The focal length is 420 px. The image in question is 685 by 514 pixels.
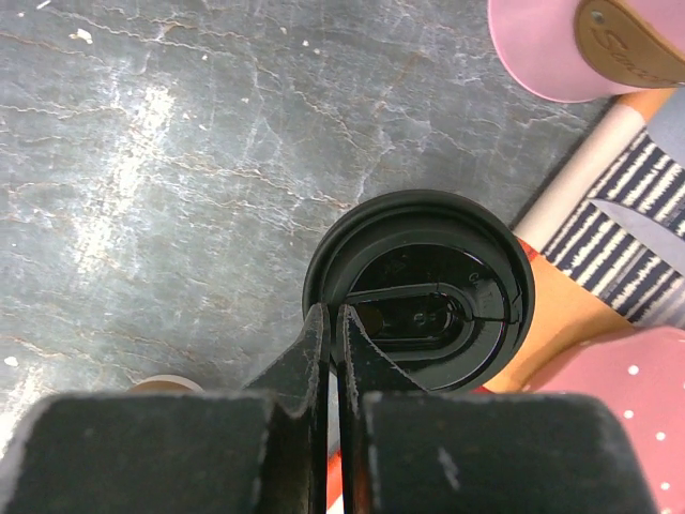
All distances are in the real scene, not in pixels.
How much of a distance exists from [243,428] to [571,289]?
0.284 metres

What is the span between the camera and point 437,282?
151 millimetres

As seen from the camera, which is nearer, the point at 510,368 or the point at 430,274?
the point at 430,274

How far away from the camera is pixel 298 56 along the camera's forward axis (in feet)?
0.752

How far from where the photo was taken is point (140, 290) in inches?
10.16

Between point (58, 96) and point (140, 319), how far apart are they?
0.135 meters

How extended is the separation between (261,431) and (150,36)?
0.822 ft

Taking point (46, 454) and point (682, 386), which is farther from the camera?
point (682, 386)

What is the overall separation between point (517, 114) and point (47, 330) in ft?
1.039

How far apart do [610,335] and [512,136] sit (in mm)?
142

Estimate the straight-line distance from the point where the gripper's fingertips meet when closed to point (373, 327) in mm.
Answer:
18

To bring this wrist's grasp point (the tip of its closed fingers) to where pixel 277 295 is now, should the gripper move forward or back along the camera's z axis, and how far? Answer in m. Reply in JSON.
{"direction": "forward", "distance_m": 0.115}

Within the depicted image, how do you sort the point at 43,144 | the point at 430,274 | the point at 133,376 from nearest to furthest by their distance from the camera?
1. the point at 430,274
2. the point at 43,144
3. the point at 133,376

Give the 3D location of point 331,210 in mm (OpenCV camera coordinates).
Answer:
(-5, -28, 252)

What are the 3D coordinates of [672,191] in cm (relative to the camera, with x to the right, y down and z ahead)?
(20.6, -4.1, 25.7)

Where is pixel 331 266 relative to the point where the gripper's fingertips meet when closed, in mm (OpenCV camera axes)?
(-1, -18, 3)

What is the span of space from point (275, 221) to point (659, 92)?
0.229 meters

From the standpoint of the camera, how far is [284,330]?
270mm

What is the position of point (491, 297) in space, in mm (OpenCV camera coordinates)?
(55, 14, 153)

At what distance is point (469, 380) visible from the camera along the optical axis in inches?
6.47

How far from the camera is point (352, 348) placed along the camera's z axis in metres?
0.103

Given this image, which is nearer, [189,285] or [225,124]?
[225,124]

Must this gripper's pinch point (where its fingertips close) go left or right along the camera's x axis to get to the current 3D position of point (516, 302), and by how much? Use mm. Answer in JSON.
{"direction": "right", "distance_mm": 67}

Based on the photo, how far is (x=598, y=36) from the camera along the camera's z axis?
159 mm

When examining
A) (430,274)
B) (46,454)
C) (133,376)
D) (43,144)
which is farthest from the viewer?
(133,376)

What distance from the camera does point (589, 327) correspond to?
27.7 centimetres

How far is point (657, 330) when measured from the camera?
0.255 meters
